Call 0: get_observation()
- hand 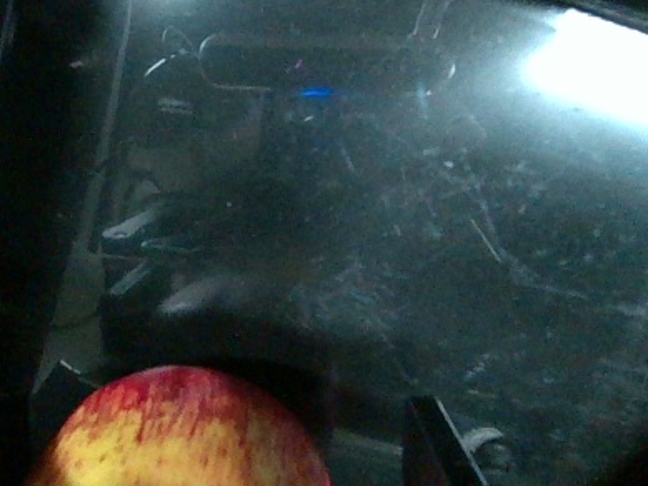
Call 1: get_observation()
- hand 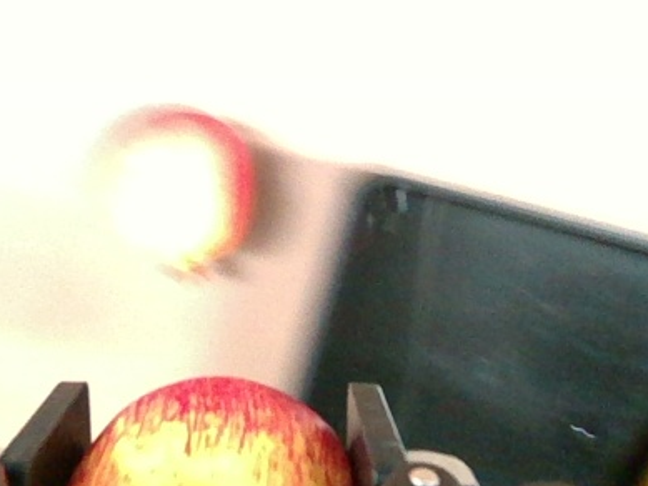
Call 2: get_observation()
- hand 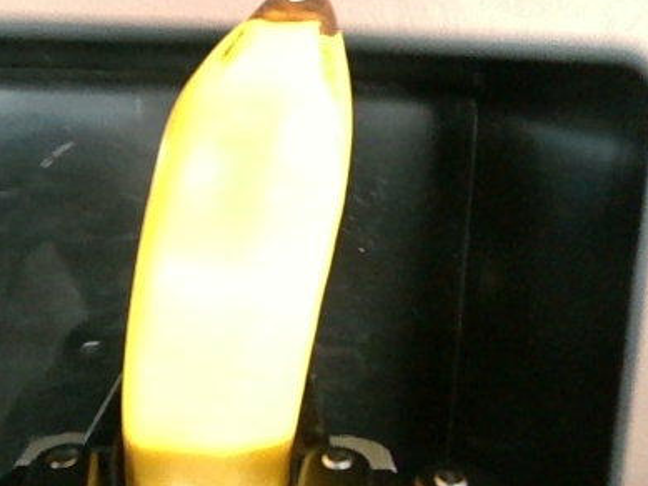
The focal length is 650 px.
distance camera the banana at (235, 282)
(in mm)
109

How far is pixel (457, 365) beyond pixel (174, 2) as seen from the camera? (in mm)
44

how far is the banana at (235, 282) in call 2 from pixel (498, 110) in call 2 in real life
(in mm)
165

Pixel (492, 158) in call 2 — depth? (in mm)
248

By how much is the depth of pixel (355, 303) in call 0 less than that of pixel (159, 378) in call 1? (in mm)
219

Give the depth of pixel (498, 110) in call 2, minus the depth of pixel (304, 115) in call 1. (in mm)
-101

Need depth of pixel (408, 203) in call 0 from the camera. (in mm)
154

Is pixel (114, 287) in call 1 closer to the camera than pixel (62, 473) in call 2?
No

